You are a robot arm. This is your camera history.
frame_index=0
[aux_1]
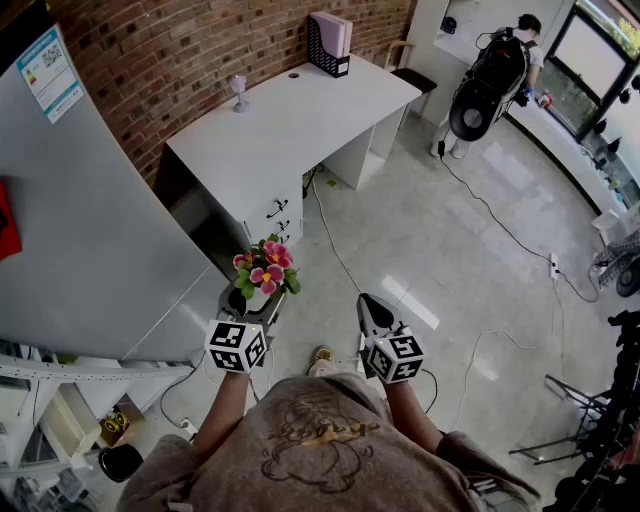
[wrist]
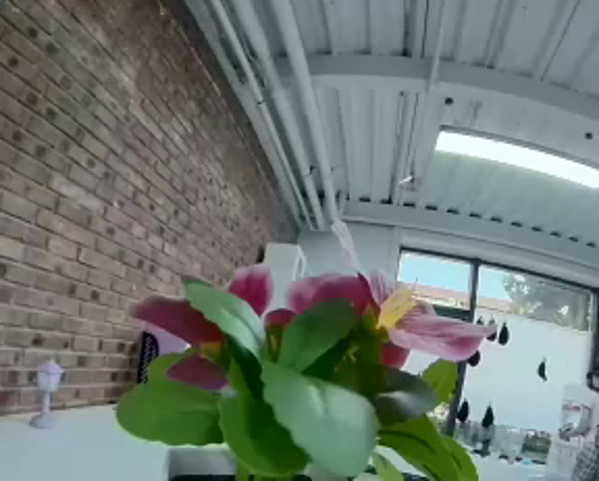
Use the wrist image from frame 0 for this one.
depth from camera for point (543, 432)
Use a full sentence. From the lens, point (543, 432) is about 2.65 m away.
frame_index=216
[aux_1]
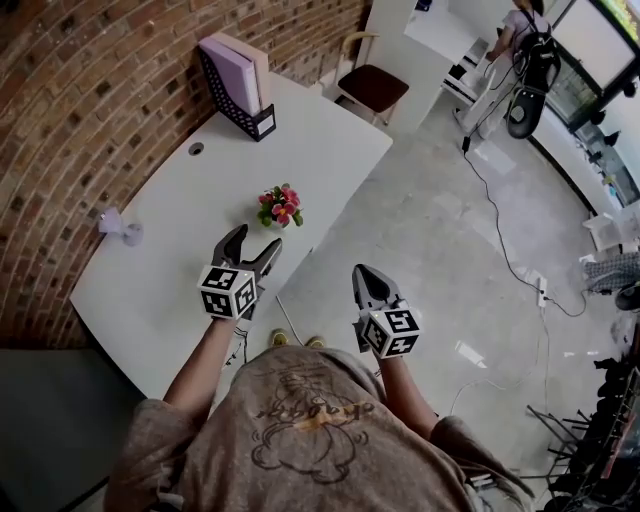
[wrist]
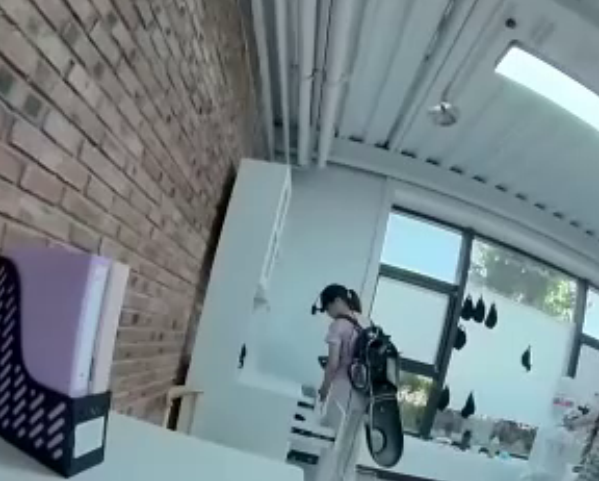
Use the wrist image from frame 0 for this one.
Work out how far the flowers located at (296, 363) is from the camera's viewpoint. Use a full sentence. The camera sees the flowers located at (296, 363) at a depth of 0.08 m.
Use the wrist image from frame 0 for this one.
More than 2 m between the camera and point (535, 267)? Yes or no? Yes
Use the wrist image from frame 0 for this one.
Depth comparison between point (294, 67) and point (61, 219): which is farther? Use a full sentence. Of point (294, 67) and point (61, 219), the one sitting further away is point (294, 67).
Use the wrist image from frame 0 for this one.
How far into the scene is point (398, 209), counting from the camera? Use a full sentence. Point (398, 209) is at a depth of 3.58 m.
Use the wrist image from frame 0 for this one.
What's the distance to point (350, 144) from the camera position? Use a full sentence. Point (350, 144) is at a depth of 2.83 m.
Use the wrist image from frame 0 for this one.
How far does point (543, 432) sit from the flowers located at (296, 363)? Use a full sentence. In the real scene, the flowers located at (296, 363) and point (543, 432) are separated by 4.29 m, point to point.
